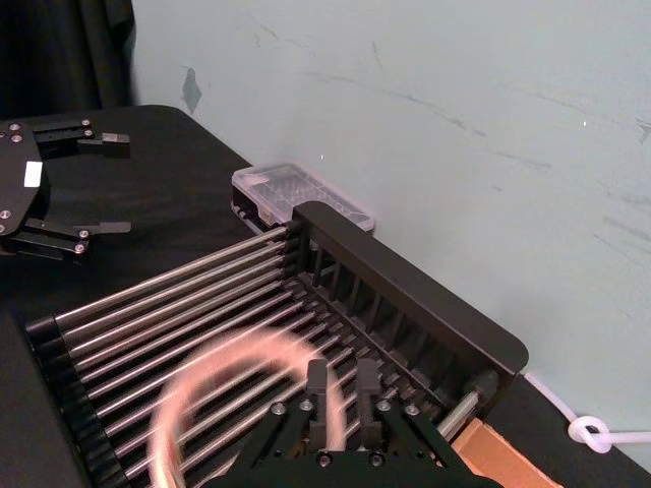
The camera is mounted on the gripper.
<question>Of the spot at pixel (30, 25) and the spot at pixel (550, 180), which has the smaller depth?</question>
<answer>spot at pixel (550, 180)</answer>
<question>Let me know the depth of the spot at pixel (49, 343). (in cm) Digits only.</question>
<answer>24.1</answer>
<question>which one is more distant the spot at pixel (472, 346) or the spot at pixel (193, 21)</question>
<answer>spot at pixel (193, 21)</answer>
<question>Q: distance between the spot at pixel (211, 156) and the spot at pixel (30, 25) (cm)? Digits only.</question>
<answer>48.3</answer>
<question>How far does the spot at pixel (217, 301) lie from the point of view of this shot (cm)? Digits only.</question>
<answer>33.5</answer>
